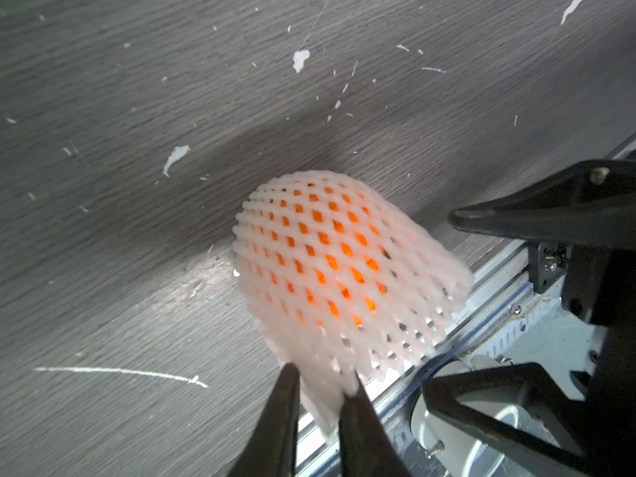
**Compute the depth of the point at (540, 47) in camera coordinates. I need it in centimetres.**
19.9 centimetres

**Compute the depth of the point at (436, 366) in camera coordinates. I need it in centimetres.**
25.7 centimetres

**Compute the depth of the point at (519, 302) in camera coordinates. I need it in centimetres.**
29.1 centimetres

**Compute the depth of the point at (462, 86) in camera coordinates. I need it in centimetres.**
17.7 centimetres

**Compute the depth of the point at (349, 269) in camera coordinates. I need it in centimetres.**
8.8 centimetres

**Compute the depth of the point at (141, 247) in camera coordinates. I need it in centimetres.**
12.2 centimetres

